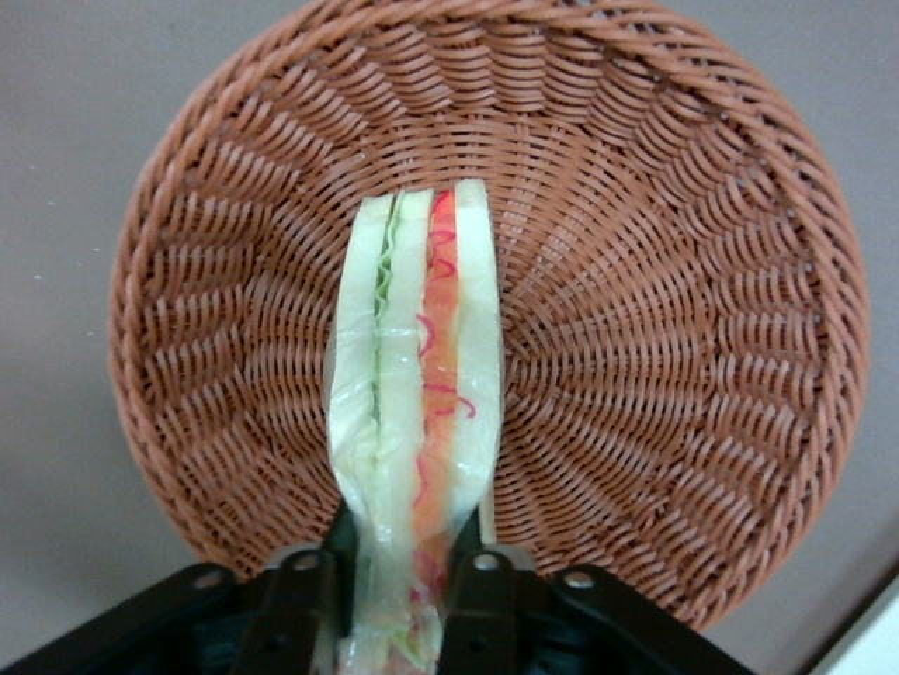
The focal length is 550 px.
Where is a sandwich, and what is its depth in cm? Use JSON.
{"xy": [417, 423], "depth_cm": 14.6}
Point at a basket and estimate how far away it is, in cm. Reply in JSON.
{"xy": [674, 311], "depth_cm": 24.0}
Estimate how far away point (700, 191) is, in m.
0.21
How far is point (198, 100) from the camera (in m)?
0.19
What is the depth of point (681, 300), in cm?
23.8
